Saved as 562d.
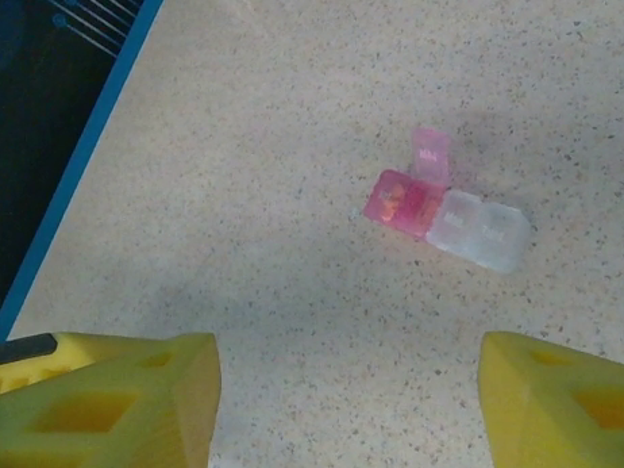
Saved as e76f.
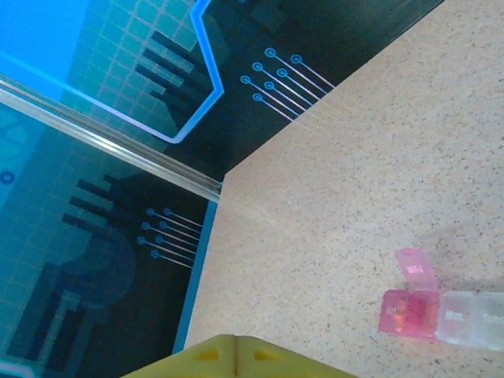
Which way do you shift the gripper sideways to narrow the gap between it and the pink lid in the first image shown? Right
